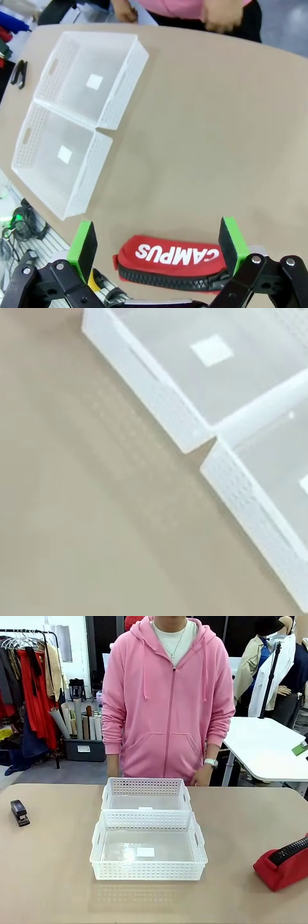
How far back from the lens is the spot at pixel (42,468)?

20.7 in.

From where this photo was taken, how far away is the spot at pixel (262,338)?

28.1 in.

How much distance separates the camera from the spot at pixel (45,310)?

24.4 in.

Who's closer to the camera, the spot at pixel (221,360) or the spot at pixel (12,399)?

The spot at pixel (12,399).

At what distance from the camera does the spot at pixel (224,376) appear?

25.9 in.

